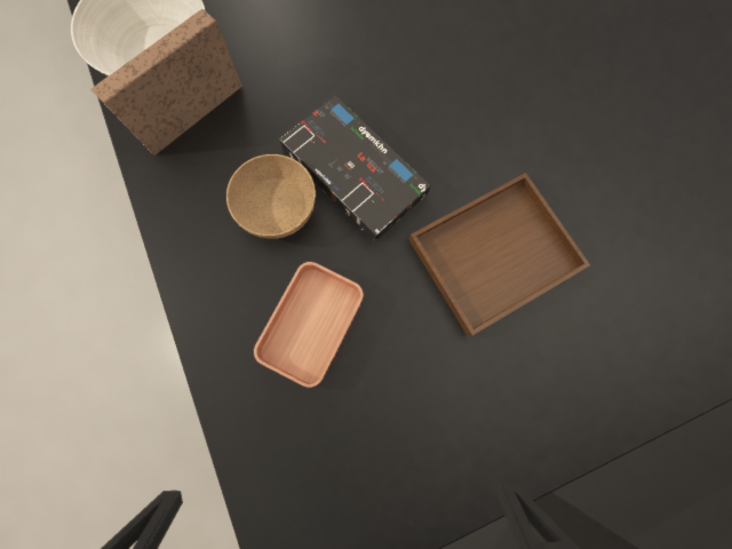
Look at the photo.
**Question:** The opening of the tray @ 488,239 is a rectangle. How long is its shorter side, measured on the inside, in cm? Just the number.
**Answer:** 10.5

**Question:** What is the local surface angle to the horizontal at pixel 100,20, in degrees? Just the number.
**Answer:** 57

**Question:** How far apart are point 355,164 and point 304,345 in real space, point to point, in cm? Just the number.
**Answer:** 18.6

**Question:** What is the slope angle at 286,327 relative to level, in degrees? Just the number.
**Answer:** 0

